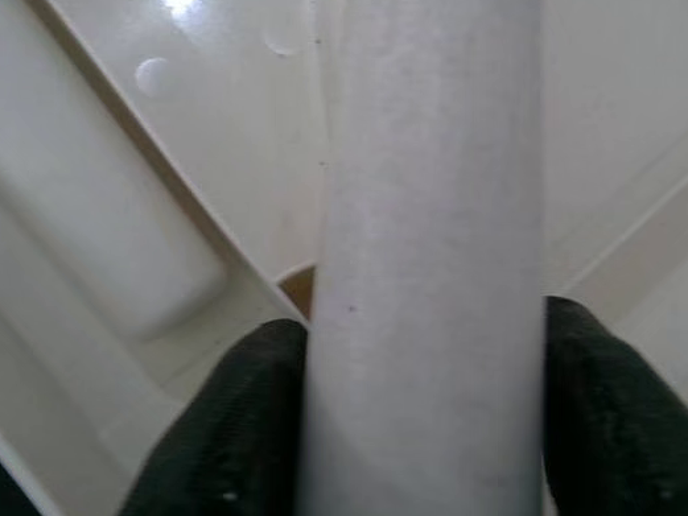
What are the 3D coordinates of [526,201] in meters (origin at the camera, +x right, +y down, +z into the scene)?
(0.025, -0.008, 0.073)

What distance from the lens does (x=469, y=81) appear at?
0.075m

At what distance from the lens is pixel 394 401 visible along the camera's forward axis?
0.220 feet

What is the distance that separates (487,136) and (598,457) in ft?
0.141

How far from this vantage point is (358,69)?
3.04 inches

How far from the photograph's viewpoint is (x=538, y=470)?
0.071m

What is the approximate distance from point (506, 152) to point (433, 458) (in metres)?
0.042

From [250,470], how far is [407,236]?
0.114ft

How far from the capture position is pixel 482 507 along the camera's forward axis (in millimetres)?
65

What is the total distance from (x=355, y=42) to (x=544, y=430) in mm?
62

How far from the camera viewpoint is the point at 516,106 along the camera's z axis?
75mm

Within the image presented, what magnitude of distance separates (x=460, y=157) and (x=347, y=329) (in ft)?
0.091

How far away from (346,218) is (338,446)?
3.1cm

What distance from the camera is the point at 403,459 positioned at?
0.216ft

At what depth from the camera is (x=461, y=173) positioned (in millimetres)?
72

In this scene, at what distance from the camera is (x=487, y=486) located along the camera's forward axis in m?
0.066

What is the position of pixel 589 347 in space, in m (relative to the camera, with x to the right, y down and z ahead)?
(0.033, 0.012, 0.071)

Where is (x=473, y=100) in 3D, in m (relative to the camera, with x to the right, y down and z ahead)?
(0.018, -0.022, 0.074)
